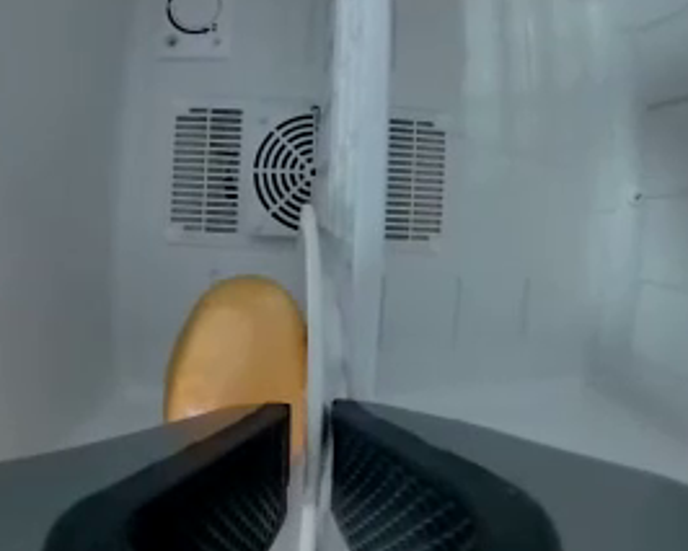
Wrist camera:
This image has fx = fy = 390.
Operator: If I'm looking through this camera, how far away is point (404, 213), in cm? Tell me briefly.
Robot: The camera sees point (404, 213) at a depth of 26.9 centimeters.
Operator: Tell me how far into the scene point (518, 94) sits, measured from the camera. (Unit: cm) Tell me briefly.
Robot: Point (518, 94) lies at roughly 26.3 centimeters from the camera.
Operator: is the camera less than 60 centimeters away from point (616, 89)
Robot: Yes.
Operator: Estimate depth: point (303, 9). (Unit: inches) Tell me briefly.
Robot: The distance from the camera to point (303, 9) is 9.2 inches.
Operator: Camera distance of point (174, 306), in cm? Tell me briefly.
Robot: From the viewpoint of this photo, point (174, 306) is 26.2 centimeters away.
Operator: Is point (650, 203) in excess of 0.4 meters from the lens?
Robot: No.
